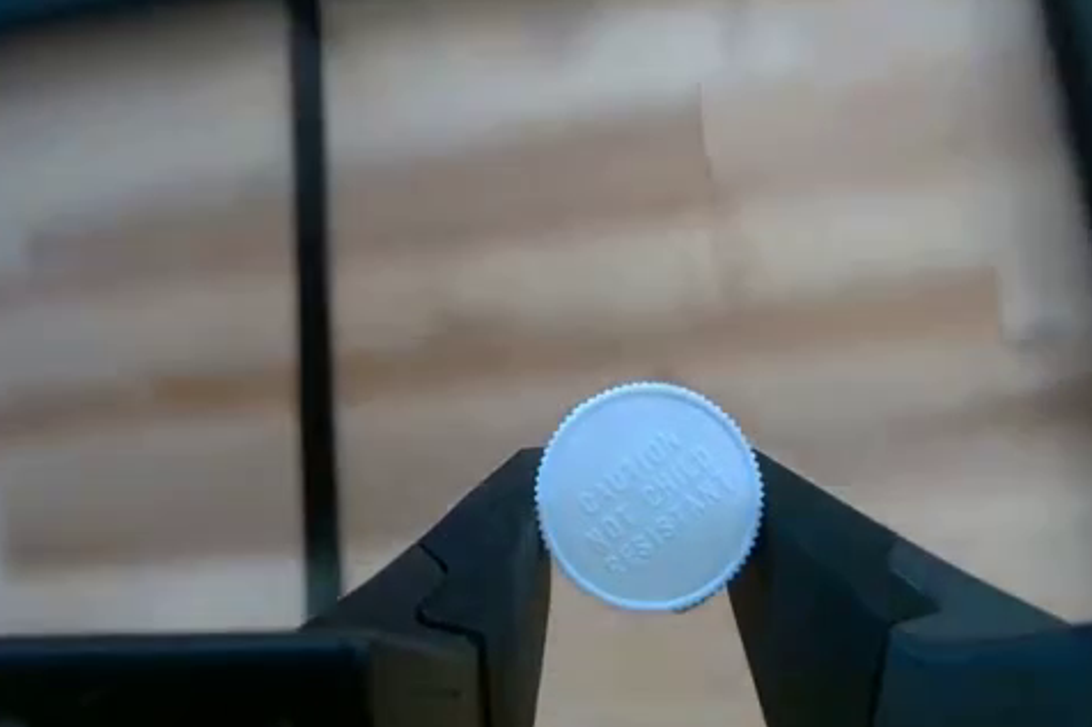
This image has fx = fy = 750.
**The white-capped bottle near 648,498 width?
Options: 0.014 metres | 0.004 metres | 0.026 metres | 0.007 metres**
0.026 metres

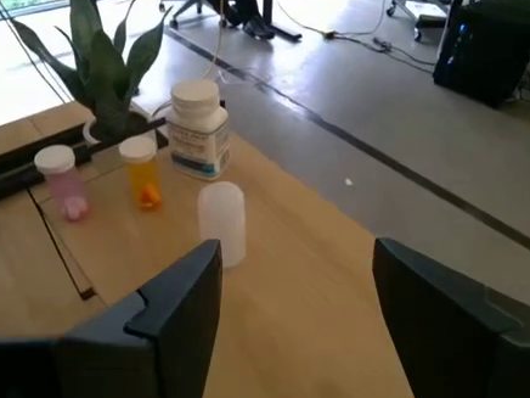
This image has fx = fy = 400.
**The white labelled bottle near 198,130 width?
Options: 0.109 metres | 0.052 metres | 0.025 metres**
0.052 metres

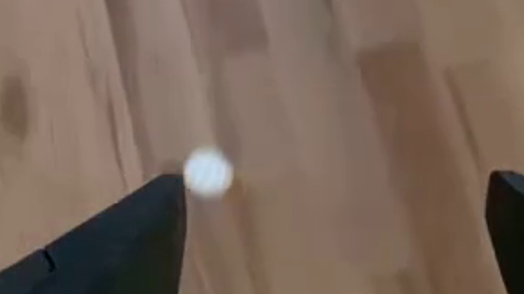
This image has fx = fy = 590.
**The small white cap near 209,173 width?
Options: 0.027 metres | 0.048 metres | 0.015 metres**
0.027 metres

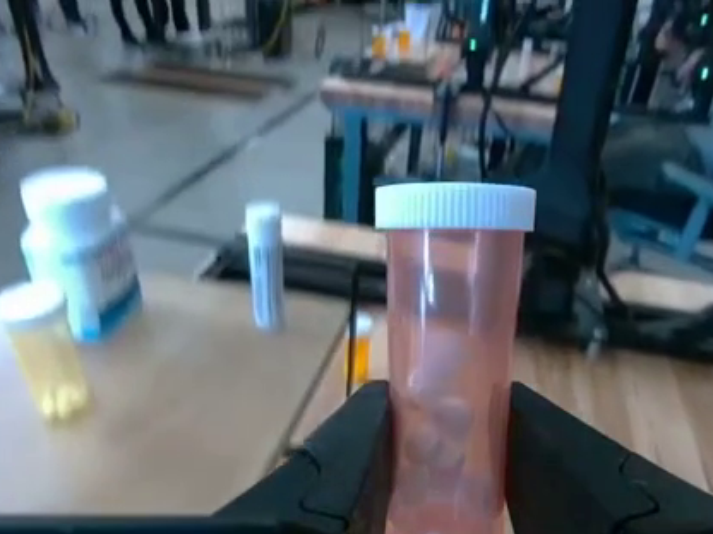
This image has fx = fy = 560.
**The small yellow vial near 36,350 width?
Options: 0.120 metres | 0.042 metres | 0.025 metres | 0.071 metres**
0.025 metres

